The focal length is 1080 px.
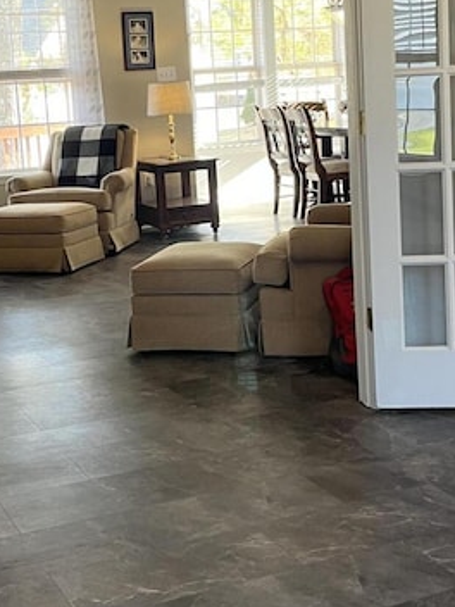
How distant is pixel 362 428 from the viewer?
4.09m

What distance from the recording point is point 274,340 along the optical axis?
505 cm

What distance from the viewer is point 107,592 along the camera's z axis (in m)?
2.93

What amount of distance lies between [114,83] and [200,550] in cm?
661

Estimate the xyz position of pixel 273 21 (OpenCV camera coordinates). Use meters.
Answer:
(0.48, -2.96, 11.10)

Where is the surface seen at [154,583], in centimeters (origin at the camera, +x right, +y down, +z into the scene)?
(-20, 75, 297)

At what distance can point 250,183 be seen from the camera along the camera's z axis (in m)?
11.1

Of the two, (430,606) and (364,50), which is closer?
(430,606)

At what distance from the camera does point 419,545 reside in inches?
122

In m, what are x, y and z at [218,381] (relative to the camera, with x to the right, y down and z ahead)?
(-0.04, 0.34, 4.80)

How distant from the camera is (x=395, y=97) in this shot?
3970 mm

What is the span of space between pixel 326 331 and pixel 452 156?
120cm

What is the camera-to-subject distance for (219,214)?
30.6 feet

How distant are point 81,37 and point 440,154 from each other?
5.52 m

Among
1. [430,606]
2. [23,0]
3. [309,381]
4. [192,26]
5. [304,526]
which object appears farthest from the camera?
[192,26]

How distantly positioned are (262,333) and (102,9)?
489 centimetres

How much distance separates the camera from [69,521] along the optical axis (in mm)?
3391

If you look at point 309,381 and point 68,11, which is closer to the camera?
point 309,381

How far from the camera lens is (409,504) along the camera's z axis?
3.39 meters

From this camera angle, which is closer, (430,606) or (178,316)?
(430,606)

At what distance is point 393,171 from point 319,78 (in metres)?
7.73

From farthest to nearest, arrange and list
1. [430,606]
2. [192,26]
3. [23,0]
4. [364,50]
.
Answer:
[192,26] → [23,0] → [364,50] → [430,606]

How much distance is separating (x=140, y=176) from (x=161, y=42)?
4.09 ft
